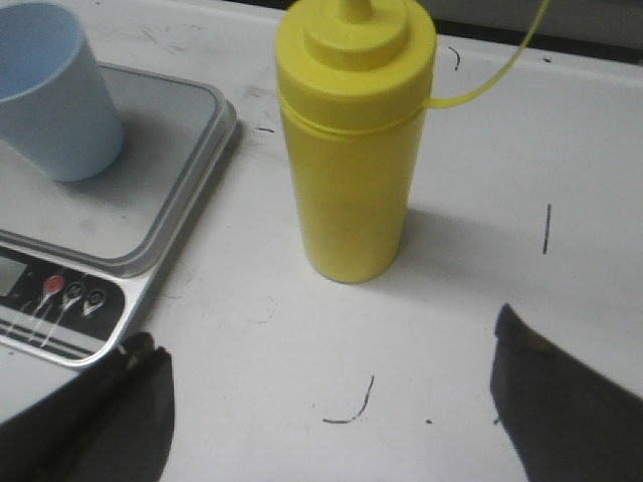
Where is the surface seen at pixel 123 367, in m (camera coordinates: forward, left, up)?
(0.094, 0.037, -0.026)

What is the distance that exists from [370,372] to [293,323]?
5.3cm

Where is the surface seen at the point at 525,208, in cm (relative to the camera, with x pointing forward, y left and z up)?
(33.0, -13.7, 1.4)

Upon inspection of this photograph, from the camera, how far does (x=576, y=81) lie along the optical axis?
1.252 ft

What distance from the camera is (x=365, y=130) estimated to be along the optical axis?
0.605 feet

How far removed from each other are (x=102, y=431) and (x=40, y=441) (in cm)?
1.5

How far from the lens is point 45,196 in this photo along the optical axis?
31.0 cm

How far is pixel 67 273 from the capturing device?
29.8 cm

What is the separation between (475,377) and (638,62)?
11.52 inches

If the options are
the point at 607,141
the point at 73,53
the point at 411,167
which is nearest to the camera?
the point at 411,167

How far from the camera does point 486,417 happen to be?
0.876 ft

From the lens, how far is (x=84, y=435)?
0.263ft

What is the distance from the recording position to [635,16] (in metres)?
0.366

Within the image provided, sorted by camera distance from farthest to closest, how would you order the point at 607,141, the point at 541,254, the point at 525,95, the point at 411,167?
the point at 525,95
the point at 607,141
the point at 541,254
the point at 411,167

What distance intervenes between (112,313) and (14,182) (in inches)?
4.42

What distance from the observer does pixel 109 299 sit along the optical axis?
289 millimetres

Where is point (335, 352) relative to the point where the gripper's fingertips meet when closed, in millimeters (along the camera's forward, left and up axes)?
(172, -7, -40)

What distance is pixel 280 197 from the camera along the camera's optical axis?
0.344 m

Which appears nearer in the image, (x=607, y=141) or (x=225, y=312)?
(x=225, y=312)

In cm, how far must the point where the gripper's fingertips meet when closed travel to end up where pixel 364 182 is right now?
11.1

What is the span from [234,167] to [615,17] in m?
0.305

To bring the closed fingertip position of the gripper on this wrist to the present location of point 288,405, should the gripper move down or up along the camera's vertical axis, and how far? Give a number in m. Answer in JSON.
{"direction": "down", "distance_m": 0.066}

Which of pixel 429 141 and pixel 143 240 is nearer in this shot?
pixel 143 240

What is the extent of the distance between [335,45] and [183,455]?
22.1 cm

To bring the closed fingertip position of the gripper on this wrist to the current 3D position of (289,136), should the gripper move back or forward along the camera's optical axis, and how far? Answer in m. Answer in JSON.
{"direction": "forward", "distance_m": 0.089}

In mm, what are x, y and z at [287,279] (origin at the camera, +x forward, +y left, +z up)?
(313, 19, -32)

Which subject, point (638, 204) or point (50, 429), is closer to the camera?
point (50, 429)
